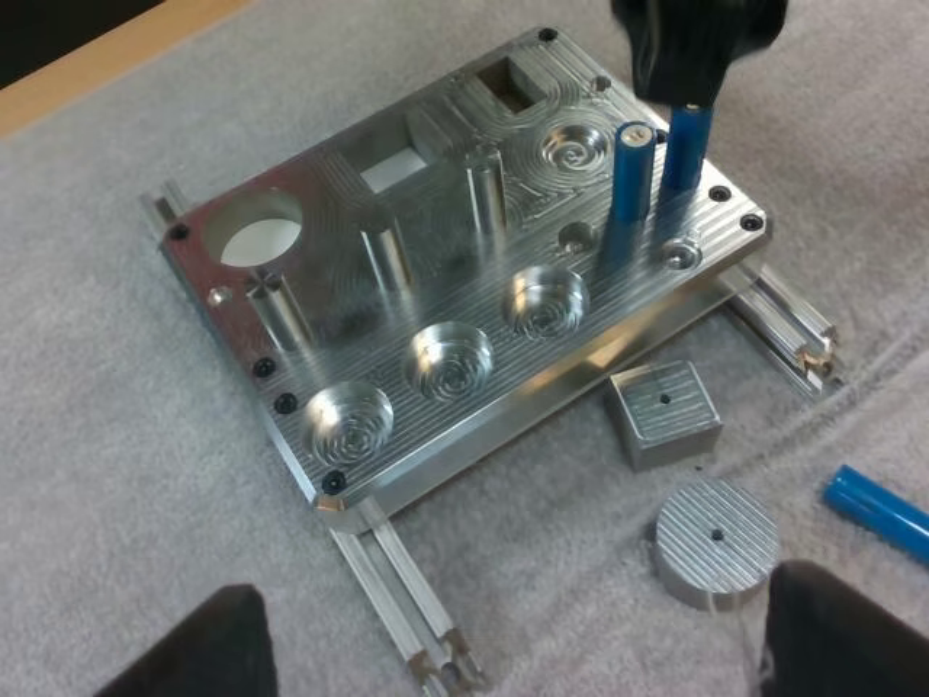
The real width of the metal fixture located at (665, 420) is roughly 4.5 centimeters.
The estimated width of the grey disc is 4.9 centimeters.
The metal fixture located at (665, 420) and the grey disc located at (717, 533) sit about 5.5 centimeters from each other.
